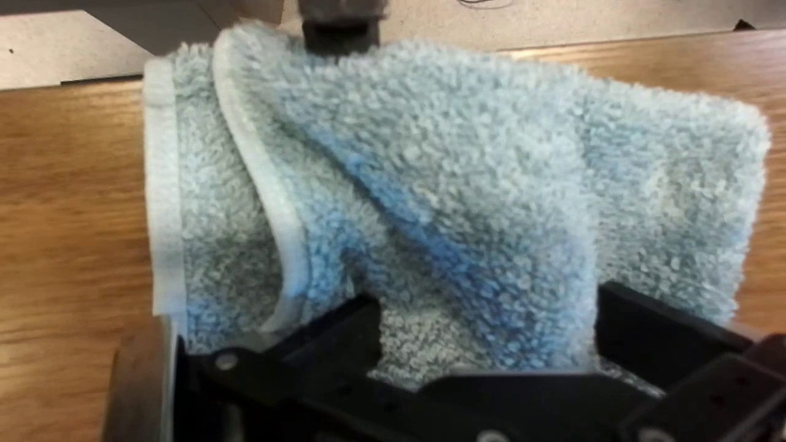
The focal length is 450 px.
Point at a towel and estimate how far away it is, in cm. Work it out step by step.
Location: (460, 135)
Edge pixels: (146, 171), (741, 267)
Span in pixels = √((741 − 146)² + (267 − 171)²) = 603 px
Physical span ≈ 17.0 cm
Depth = focal length × physical span ÷ span in pixels = 450 × 17.0 ÷ 603 = 12.7 cm
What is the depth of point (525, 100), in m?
0.12
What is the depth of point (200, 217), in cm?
12.4
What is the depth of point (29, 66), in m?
0.73
